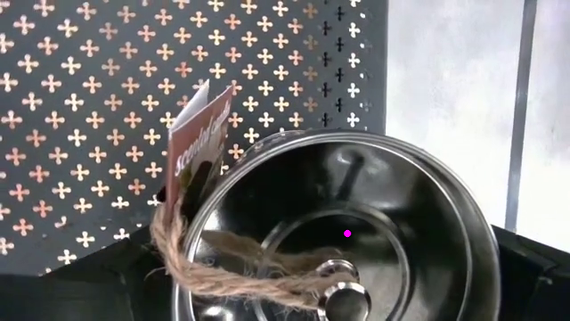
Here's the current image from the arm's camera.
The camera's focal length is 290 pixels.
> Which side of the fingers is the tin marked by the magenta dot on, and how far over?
right: 8 millimetres
